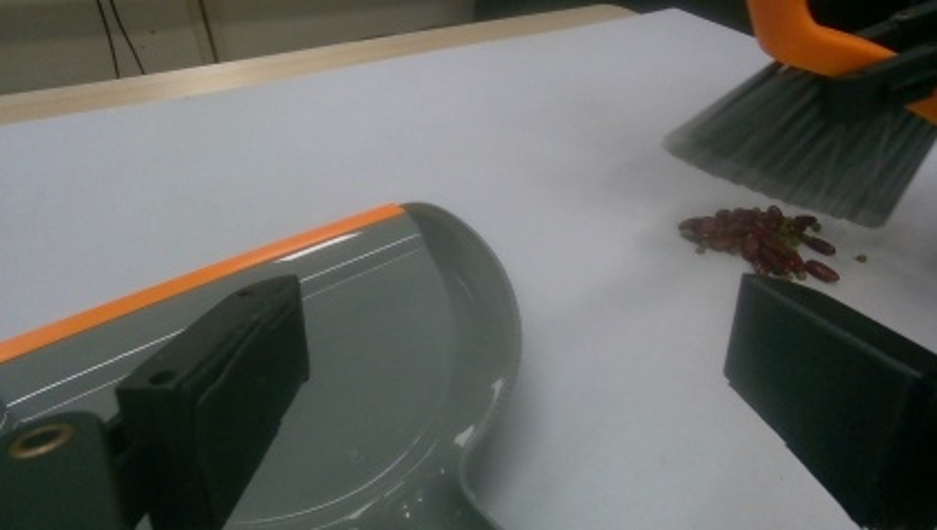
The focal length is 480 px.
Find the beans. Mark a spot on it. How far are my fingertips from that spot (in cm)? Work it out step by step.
Where the fingertips would meet: pixel (512, 292), depth ≈ 11.2 cm
Beans: pixel (763, 239), depth ≈ 27.0 cm
Ahead = object depth - fingertip depth = 27.0 - 11.2 = 15.8 cm
Right of the fingertips ≈ 15.8 cm
Down from the fingertips ≈ -2.1 cm
Distance = sqrt(ahead^2 + right^2 + down^2) = sqrt(15.8^2 + 15.8^2 + (-2.1)^2) = 22.4 cm
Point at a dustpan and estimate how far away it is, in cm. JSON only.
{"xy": [420, 332], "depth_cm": 20.2}
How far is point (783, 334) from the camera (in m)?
0.078
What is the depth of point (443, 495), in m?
0.153
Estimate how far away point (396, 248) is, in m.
0.234
